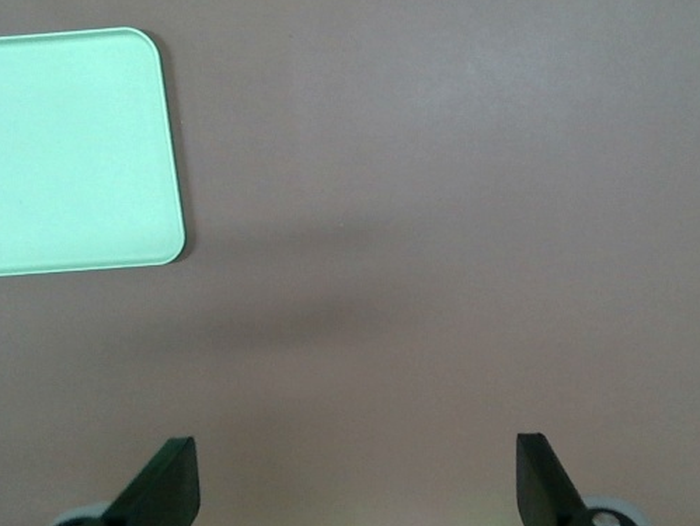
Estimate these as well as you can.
- Please determine how far apart point (61,13) and point (392,56) are. Report lengths in centimetres. Round it.
- 37 cm
- Need depth of point (119,61) from the camera. Report lengths in centimetres. Round it.
- 61 cm
- Could you check if point (564,83) is closer to the camera than 88 cm? (yes/no)
- yes
